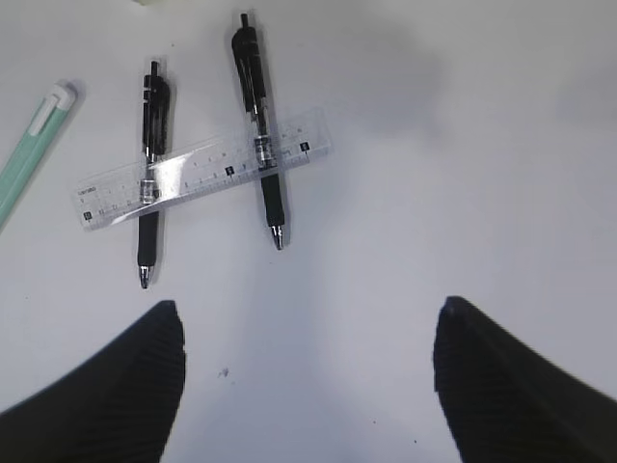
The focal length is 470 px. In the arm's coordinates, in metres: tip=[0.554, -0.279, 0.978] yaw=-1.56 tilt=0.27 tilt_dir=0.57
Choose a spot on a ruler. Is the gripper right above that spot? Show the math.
Ruler: at (213, 166)
Spot straight below the gripper: (341, 196)
Error right in the image ≈ -0.082 m
Error up in the image ≈ 0.019 m
Image right, in the arm's axes = (cos(yaw), sin(yaw)) = (cos(-1.56), sin(-1.56)) = (0.011, -1.000)
Image up, in the arm's axes = (-sin(yaw), cos(yaw)) = (1.000, 0.011)
Move = error right × image right + error up × image up = -0.082 × (0.011, -1.000) + 0.019 × (1.000, 0.011) = (0.018, 0.082) m
Target = tip + move = (0.554, -0.279) + (0.018, 0.082) = (0.572, -0.197) m
Distance to move = √(0.018² + 0.082²) = 0.084 m
Lined up (within 0.02 m)? 0.084 ≥ 0.02, so no
